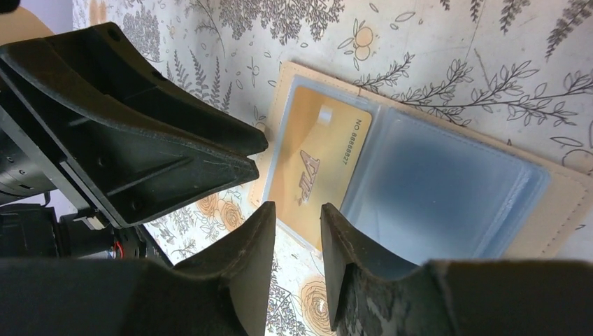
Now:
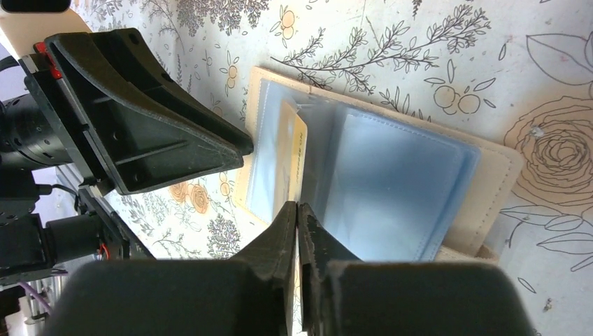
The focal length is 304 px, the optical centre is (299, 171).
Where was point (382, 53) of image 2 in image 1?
[493, 96]
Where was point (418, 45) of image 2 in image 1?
[548, 94]
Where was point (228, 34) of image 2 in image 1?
[282, 43]
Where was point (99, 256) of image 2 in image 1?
[113, 253]
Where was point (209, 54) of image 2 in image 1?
[256, 63]
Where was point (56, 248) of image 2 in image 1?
[69, 244]
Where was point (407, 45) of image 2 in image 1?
[531, 92]
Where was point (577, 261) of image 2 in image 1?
out of view
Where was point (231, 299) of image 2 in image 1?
on the gripper
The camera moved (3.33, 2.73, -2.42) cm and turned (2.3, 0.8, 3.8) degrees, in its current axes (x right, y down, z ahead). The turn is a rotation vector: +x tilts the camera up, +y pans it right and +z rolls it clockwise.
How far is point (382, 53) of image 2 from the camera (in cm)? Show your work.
In image 1: (493, 96)
Lens distortion: small
Without the rotation = (493, 96) rotated by (-2.3, -0.8, -3.8) degrees = (480, 97)
Disparity in x = 480 - 382 = 98 px
Pixels from centre = 480 - 299 = 181 px
Depth = (focal length * move right - pixels from centre * move ahead) / disparity = (304 * 3.33 - 181 * (-2.42)) / 98 = (1012.32 - (-438.02)) / 98 = 1450.34 / 98 = 14.8 cm
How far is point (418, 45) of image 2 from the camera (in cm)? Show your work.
In image 1: (548, 94)
Lens distortion: small
Without the rotation = (548, 94) rotated by (-2.3, -0.8, -3.8) degrees = (533, 92)
Disparity in x = 533 - 418 = 115 px
Pixels from centre = 533 - 299 = 234 px
Depth = (focal length * move right - pixels from centre * move ahead) / disparity = (304 * 3.33 - 234 * (-2.42)) / 115 = (1012.32 - (-566.28)) / 115 = 1578.6 / 115 = 13.7 cm
